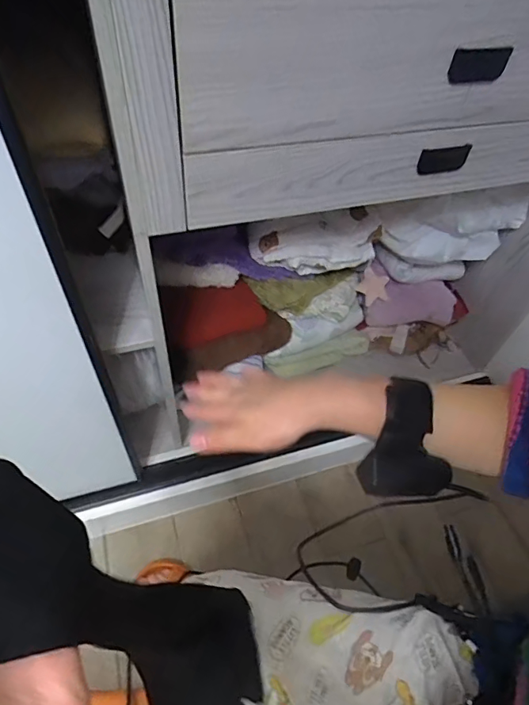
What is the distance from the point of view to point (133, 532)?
3.286 feet

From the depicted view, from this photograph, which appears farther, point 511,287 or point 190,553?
point 511,287

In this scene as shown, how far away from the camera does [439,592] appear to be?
3.296 feet

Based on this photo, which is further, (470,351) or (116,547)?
(470,351)

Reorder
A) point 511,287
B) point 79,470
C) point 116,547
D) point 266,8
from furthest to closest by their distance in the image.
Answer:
1. point 511,287
2. point 116,547
3. point 79,470
4. point 266,8

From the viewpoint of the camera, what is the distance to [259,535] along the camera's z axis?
3.377ft

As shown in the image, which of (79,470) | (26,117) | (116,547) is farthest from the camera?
(116,547)

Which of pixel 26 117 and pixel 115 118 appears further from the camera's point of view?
pixel 26 117

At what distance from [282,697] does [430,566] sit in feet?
2.205

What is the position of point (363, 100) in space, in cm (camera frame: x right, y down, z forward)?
(10.9, -27.6, 50.1)

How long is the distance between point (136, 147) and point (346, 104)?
229 millimetres

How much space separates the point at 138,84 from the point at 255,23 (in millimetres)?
121

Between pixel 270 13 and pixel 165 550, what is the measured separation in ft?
3.103

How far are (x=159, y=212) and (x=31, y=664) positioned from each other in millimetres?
454

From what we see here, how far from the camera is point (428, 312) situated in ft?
3.745

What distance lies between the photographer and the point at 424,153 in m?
0.586

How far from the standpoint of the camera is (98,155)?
66.7cm

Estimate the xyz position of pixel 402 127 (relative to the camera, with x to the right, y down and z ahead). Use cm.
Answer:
(16.5, -26.8, 54.6)

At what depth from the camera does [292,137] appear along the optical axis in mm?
510

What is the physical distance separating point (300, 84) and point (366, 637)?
22.06 inches

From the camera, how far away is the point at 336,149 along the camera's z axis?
0.539 meters

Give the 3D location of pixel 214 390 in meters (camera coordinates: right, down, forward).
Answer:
(-0.050, 0.038, 0.452)

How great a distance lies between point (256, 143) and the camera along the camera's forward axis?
50.1 cm
